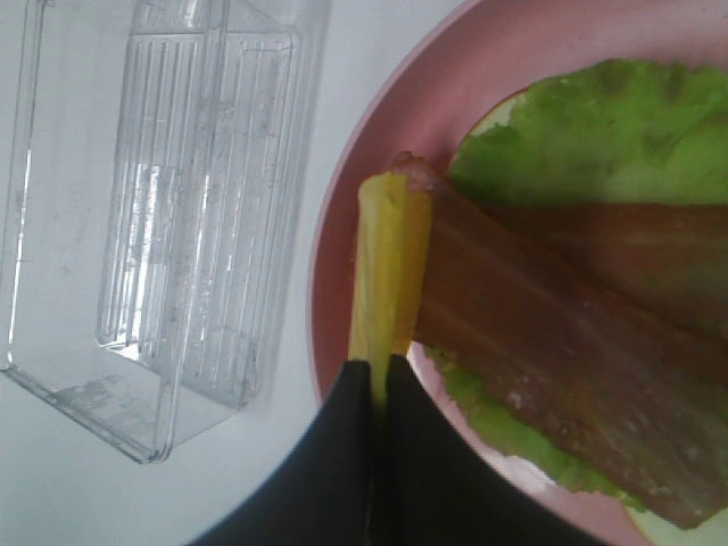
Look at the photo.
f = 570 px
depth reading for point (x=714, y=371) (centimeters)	13.2
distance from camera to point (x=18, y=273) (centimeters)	29.9
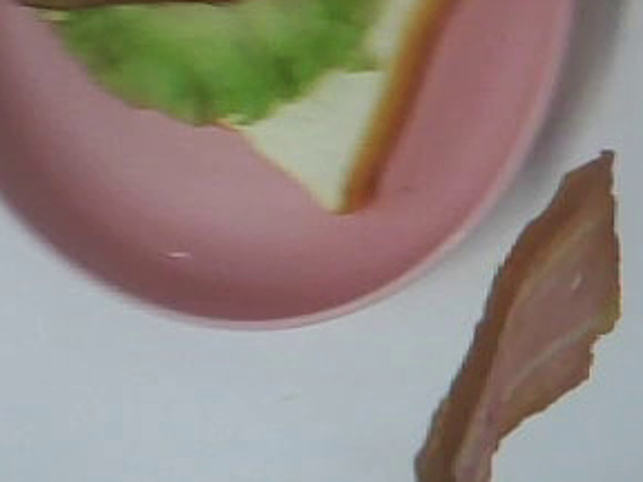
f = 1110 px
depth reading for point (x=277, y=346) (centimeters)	35.7
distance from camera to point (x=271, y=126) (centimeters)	32.2
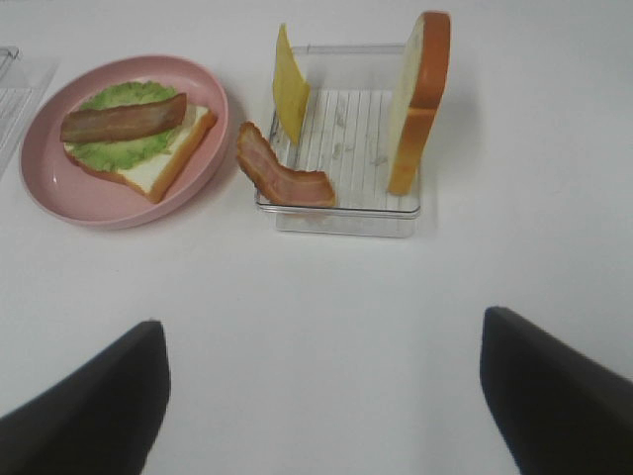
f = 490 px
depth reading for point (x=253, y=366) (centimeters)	37.7
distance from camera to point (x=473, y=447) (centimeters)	33.2
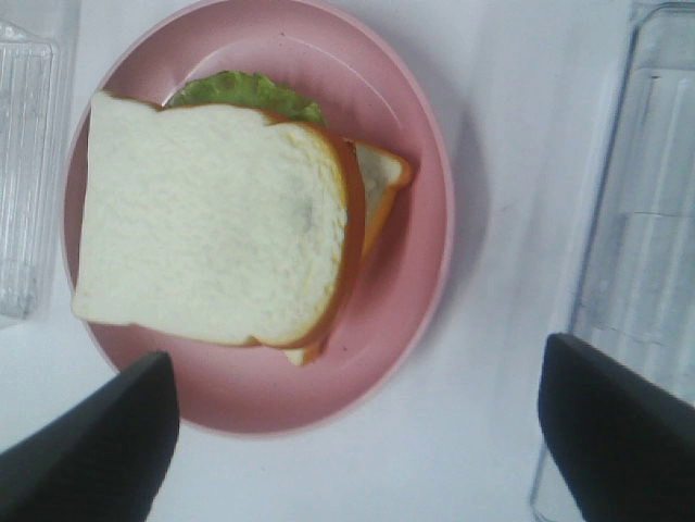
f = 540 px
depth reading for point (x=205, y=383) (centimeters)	28.4
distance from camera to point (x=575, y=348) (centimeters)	10.9
